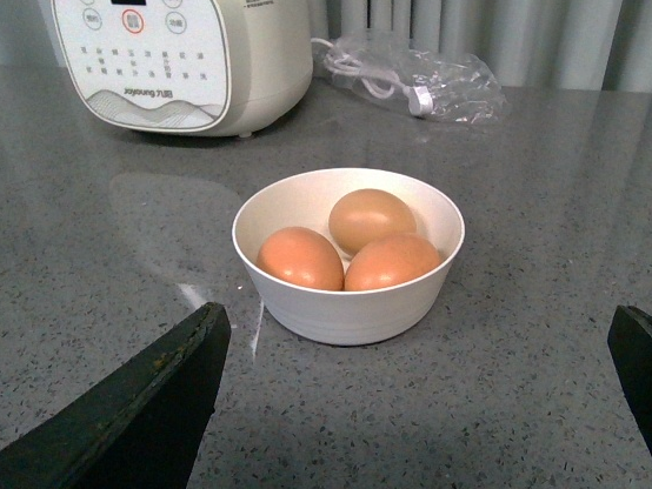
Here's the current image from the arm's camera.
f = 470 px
Do we move right or left to line up with the egg at pixel (294, 254)? Answer in a sentence.
=> To center on the egg at pixel (294, 254), the arm must translate left.
How far is the white bowl at pixel (331, 317) from the fingertips, broken down into sideways, up-down and forward-back? I need it in m. Answer in a sentence.
=> Seen from the gripper's frame, the fingertips reach the white bowl at pixel (331, 317) by moving 0.027 m left, 0.075 m down and 0.081 m forward.
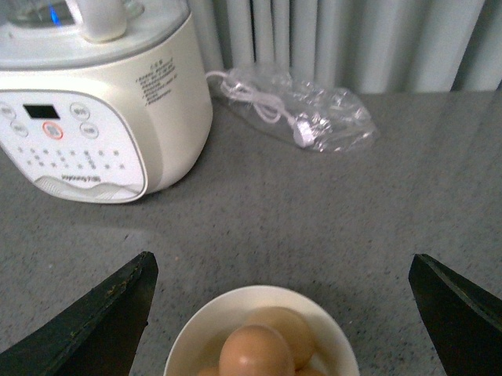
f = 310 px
Do we move right or left to line up with the white bowl at pixel (196, 348)? Answer in a sentence.
=> To center on the white bowl at pixel (196, 348), the arm must translate left.
How far is the egg at pixel (255, 350) from the fingertips, broken down into sideways, up-down and forward-back? I need it in m. Answer in a sentence.
=> Seen from the gripper's frame, the fingertips reach the egg at pixel (255, 350) by moving 0.006 m left, 0.082 m down and 0.022 m forward.
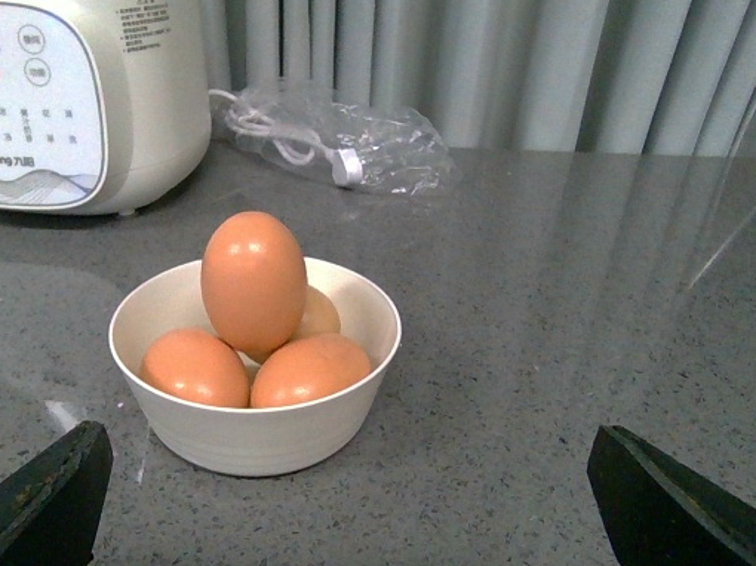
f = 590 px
Do we move right or left to line up with the white bowl at pixel (282, 440)? Answer in a sentence.
=> To center on the white bowl at pixel (282, 440), the arm must translate left.
How far is the white rice cooker at pixel (45, 64) from the fingertips, broken down into sideways, up-down and forward-back? I need it in m. Answer in a sentence.
=> Seen from the gripper's frame, the fingertips reach the white rice cooker at pixel (45, 64) by moving 0.162 m left, 0.019 m up and 0.313 m forward.
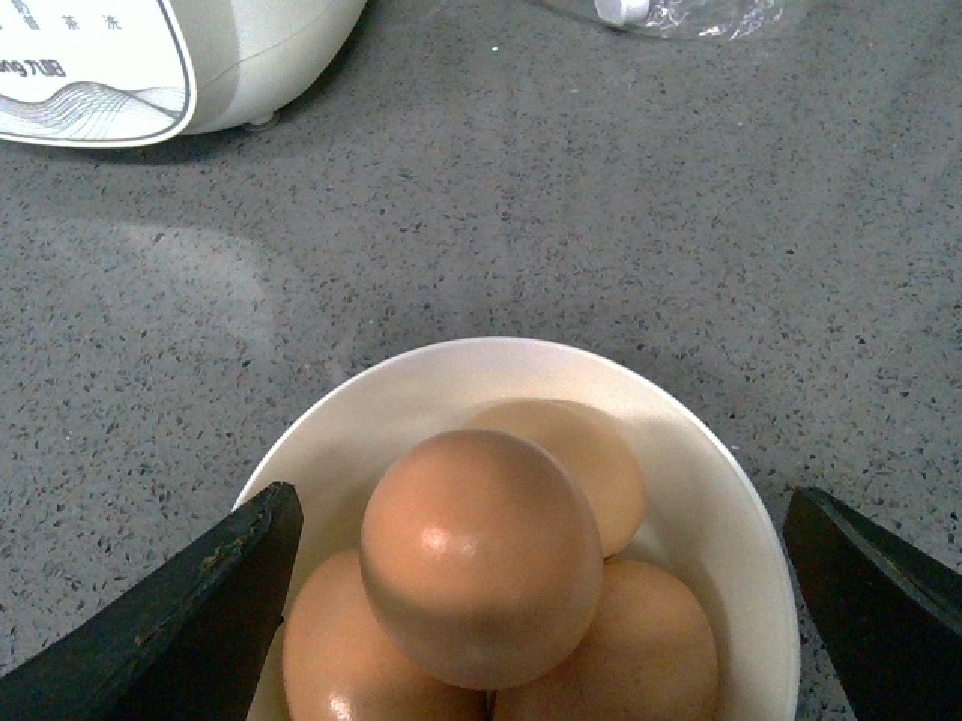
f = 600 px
Do we move right or left to line up with the white bowl at pixel (707, 529)? Answer in a sentence.
=> To center on the white bowl at pixel (707, 529), the arm must translate right.
